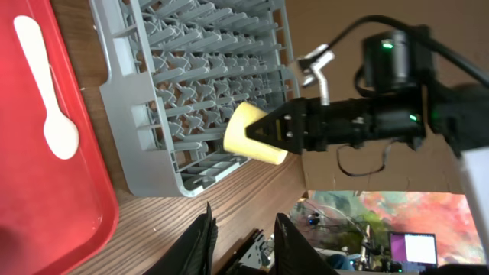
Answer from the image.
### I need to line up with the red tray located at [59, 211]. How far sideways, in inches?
left 8.3 in

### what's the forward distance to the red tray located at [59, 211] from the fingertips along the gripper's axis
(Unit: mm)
about 144 mm

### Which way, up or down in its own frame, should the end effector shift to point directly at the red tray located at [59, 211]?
down

